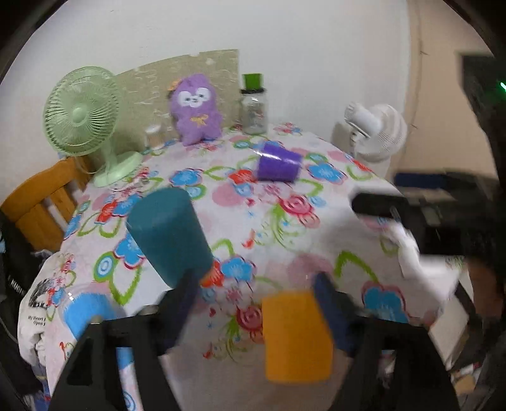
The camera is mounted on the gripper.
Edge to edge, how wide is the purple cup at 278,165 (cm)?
7.3 cm
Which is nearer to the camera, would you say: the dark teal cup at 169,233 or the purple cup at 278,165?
the dark teal cup
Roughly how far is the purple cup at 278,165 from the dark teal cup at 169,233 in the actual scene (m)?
0.222 m
